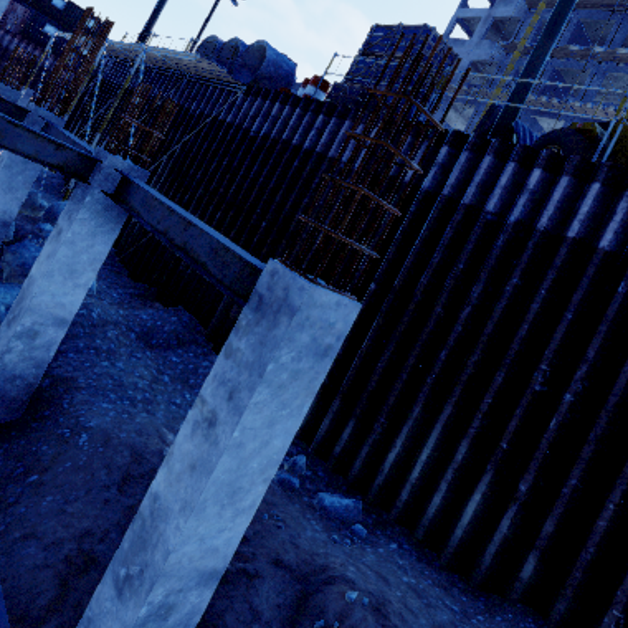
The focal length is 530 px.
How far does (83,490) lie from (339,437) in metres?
3.88

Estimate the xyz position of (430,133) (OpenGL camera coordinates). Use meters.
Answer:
(2.22, 3.44, -9.49)

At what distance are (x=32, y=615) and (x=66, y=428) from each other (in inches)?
112

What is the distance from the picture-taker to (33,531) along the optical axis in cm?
683

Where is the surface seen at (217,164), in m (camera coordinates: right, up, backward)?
(-2.60, 4.21, -14.88)

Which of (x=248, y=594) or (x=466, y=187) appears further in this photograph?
(x=466, y=187)

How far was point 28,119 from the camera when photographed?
37.2 ft

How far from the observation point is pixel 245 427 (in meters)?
4.24

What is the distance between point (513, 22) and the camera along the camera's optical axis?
1565 inches

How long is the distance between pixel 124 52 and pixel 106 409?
53.0ft

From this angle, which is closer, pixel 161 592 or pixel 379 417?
pixel 161 592

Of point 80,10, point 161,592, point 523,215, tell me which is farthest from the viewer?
point 80,10

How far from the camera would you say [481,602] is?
21.9 ft

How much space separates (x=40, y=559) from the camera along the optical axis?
648 cm

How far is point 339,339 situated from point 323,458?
18.5ft

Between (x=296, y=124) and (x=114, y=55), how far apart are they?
46.9 ft

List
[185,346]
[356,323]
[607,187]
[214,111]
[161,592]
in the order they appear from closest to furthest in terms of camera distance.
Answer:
1. [161,592]
2. [607,187]
3. [356,323]
4. [185,346]
5. [214,111]

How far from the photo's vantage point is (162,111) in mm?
7823

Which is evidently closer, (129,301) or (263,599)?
(263,599)

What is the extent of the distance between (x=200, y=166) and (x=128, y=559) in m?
12.7

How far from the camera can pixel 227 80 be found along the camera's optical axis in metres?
15.2

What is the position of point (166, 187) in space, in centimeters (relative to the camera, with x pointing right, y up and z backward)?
(-436, 391, -1655)

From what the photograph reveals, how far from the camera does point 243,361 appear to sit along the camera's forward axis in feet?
14.2
